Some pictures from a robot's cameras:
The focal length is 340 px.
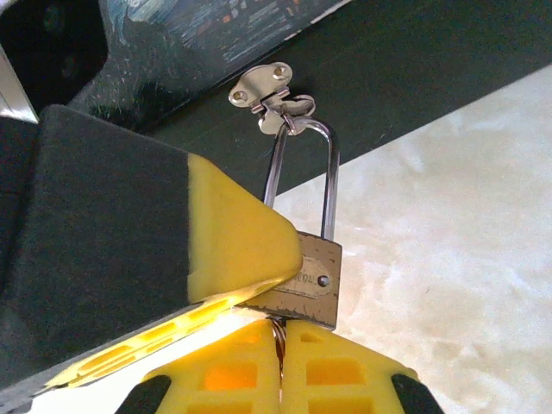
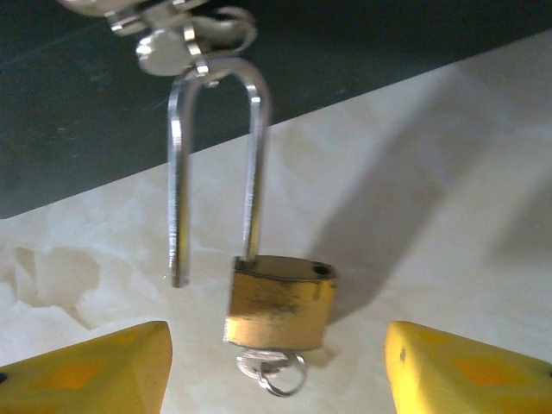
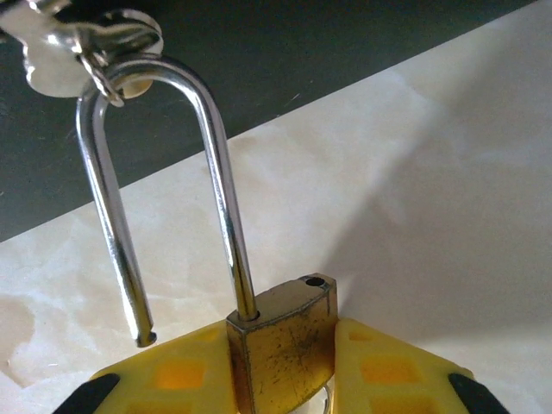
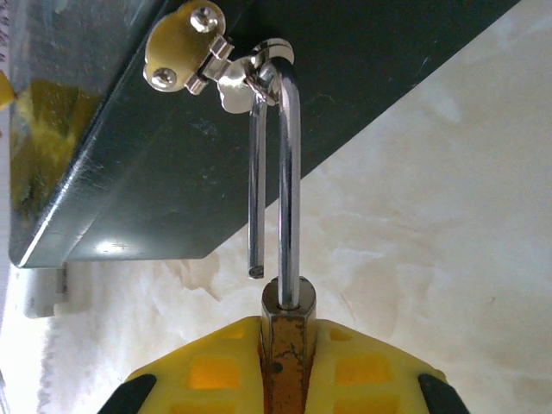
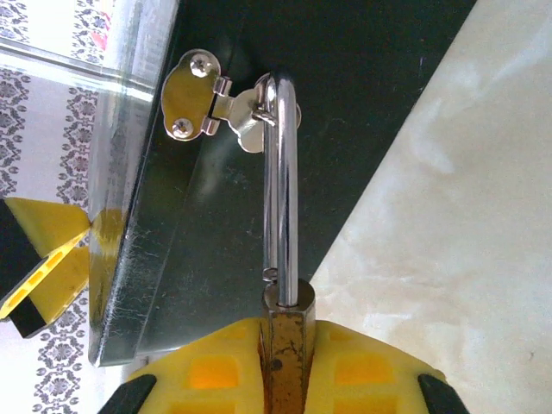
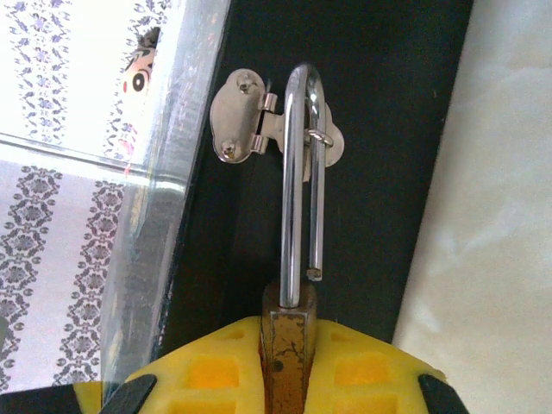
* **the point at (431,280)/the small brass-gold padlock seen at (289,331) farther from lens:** the point at (431,280)
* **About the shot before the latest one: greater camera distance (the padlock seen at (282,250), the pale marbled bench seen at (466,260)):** the pale marbled bench
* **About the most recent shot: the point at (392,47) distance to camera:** 106 millimeters
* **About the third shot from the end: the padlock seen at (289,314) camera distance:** 72 millimeters
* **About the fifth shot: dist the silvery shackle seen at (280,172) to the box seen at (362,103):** 51 millimeters
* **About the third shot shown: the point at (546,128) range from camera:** 94 millimeters
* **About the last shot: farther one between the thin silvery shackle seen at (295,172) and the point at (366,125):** the point at (366,125)
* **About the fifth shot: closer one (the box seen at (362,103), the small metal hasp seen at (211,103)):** the small metal hasp
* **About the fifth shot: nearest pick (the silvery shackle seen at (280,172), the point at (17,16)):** the silvery shackle seen at (280,172)
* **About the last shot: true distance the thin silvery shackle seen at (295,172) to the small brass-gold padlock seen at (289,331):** 36 millimeters
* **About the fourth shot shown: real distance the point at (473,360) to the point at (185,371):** 81 millimeters
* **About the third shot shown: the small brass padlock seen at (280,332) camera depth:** 77 millimeters
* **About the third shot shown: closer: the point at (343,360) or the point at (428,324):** the point at (343,360)
